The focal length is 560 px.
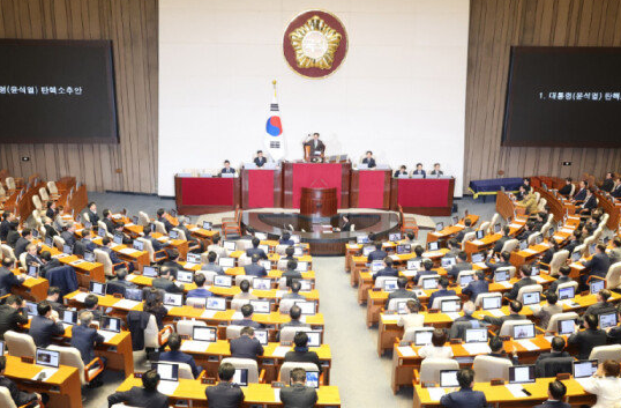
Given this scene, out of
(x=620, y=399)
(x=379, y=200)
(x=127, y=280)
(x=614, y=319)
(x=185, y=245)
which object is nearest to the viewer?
(x=620, y=399)

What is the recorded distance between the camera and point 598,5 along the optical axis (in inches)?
729

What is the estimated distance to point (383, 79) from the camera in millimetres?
18450

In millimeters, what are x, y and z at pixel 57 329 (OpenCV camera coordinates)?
(-3312, 1645, 7218)

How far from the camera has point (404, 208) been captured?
689 inches

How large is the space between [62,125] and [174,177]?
4582mm

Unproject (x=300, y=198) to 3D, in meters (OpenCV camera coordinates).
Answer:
(-0.28, -0.16, 15.87)

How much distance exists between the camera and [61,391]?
6361mm

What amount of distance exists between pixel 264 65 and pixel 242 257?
909 centimetres

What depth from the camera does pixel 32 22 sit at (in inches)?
707

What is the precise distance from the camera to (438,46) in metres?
18.3

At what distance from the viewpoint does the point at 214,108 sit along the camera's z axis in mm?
18462

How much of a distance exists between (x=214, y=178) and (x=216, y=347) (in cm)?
1026

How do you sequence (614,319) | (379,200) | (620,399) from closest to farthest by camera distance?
(620,399) < (614,319) < (379,200)

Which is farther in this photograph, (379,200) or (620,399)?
(379,200)

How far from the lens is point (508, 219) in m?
16.0

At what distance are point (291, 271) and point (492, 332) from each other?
12.3 ft

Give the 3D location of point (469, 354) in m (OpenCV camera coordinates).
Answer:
(1.99, 1.88, 6.93)

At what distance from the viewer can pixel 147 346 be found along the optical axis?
7.94 metres

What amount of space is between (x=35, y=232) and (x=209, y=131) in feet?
22.3

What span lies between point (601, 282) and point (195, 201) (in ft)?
38.2

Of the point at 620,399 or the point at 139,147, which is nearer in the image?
the point at 620,399

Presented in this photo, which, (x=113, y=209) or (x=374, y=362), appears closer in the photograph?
(x=374, y=362)
